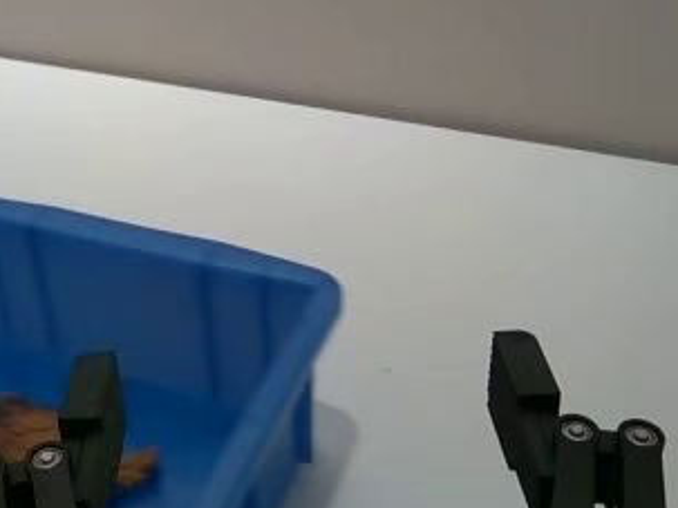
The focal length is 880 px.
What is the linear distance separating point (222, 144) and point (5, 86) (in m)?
0.168

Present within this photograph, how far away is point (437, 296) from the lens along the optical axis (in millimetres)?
416

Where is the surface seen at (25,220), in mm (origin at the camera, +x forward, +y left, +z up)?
(332, 120, 13)

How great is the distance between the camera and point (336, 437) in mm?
348

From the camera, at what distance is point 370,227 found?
457mm

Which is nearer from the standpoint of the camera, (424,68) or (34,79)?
(424,68)

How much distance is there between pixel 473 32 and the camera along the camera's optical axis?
0.509m

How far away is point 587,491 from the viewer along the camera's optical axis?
0.141 m

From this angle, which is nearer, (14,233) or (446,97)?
(14,233)

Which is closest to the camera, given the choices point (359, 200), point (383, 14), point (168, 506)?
point (168, 506)

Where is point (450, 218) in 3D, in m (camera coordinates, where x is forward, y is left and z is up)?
(0.463, -0.057, 0.019)

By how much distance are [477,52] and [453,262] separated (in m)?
0.150

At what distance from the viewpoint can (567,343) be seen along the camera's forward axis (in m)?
0.394

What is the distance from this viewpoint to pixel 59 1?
22.54 inches

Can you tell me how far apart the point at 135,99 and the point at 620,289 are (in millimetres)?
317

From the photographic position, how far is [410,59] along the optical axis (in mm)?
531

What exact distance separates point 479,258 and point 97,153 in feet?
0.749

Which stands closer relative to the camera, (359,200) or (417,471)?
(417,471)

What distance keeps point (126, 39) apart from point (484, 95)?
241 mm

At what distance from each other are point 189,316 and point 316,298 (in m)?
0.062

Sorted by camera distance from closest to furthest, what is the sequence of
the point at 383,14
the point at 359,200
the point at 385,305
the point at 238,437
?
the point at 238,437
the point at 385,305
the point at 359,200
the point at 383,14

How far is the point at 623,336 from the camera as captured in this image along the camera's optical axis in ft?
1.305

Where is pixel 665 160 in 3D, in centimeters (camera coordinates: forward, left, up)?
(52.1, -18.9, 5.6)
